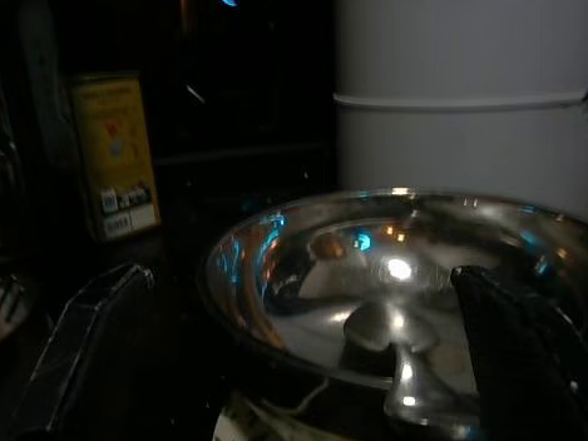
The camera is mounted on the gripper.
Which is closer to the camera if you compare the point at x=132, y=186 and the point at x=221, y=273?
Answer:
The point at x=221, y=273 sits closer.
How much farther from the camera is the point at x=114, y=212 than the point at x=399, y=207?
Answer:
That's about 19.5 cm.
how far is it the point at x=247, y=221 to the point at x=132, y=186
Answer:
I'd say 25.8 cm.
Could you estimate how far the point at x=454, y=74 is from the camera?
Answer:
Somewhere near 34.4 cm.
Compute the depth of the point at x=462, y=273 in camera coordinates.
Answer:
About 10.6 cm from the camera.
what's the real distance the point at x=399, y=207 to the point at x=454, y=74
Answer:
Straight line: 14.4 cm.
